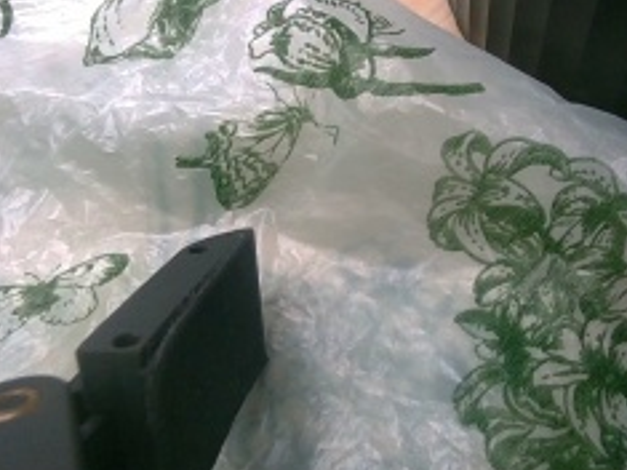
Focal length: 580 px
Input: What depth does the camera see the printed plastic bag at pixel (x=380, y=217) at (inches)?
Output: about 4.6 in
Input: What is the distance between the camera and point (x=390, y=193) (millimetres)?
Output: about 119 mm
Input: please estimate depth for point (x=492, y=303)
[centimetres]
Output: about 10.6 cm
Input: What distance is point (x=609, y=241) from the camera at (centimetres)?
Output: about 10.4 cm
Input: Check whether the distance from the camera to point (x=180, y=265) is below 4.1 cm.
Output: no
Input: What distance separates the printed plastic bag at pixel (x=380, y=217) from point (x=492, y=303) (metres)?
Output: about 0.028 m
